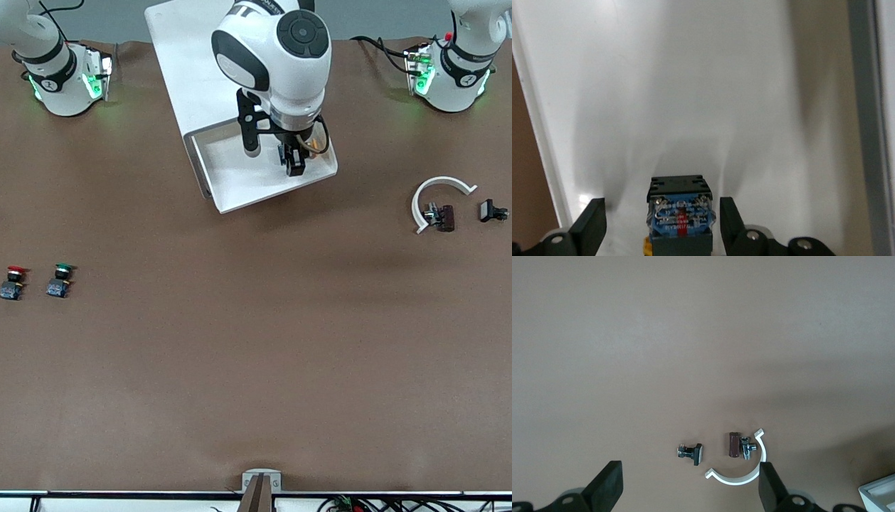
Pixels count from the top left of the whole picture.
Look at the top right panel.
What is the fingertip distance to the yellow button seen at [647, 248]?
3.0 cm
